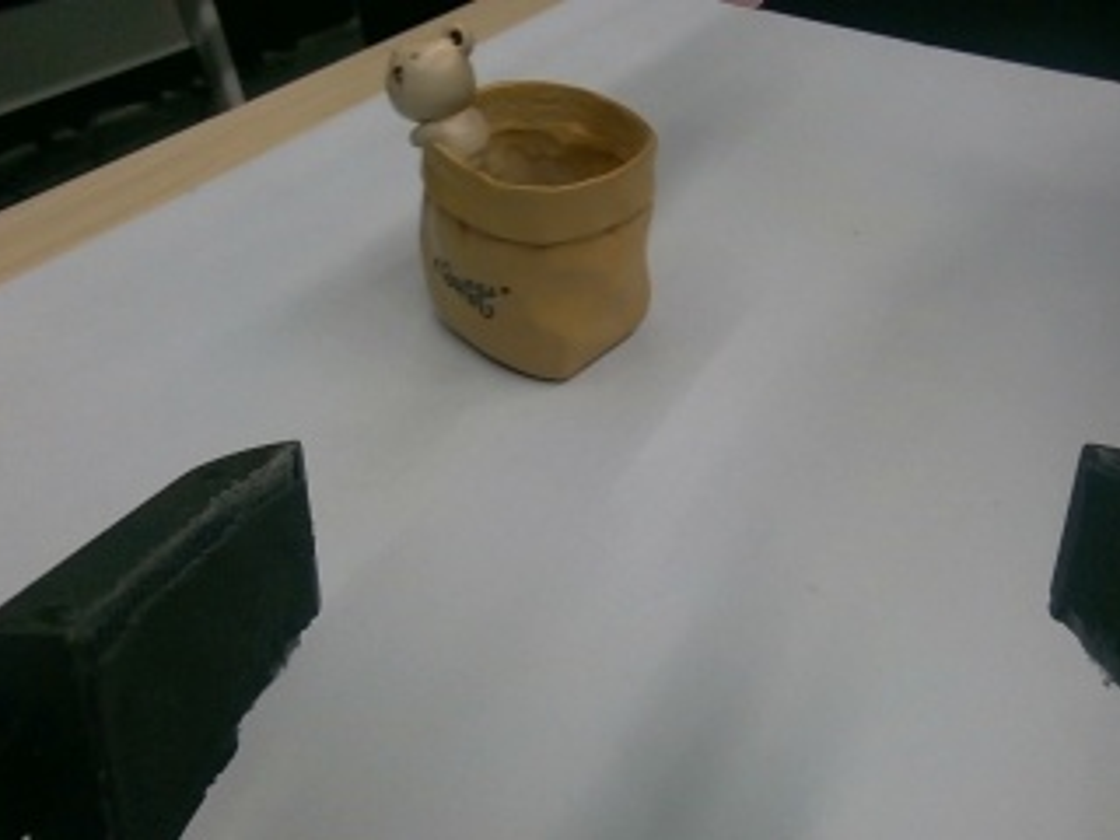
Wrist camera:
Q: would the tan cup be more than 40 millimetres across
Reply YES or NO.
A: YES
